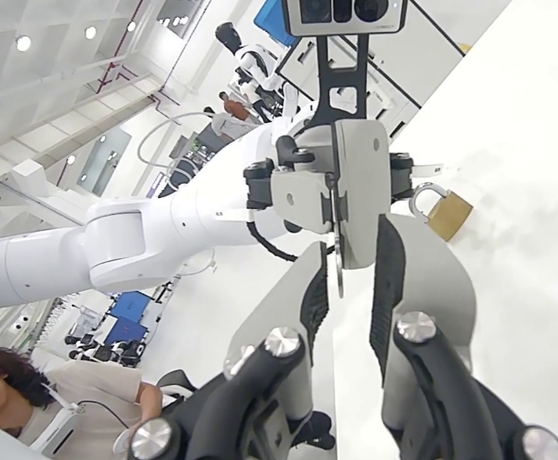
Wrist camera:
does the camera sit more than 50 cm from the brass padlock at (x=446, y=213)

No.

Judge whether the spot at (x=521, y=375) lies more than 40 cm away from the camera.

No.

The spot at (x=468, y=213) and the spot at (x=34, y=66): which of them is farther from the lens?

The spot at (x=34, y=66).

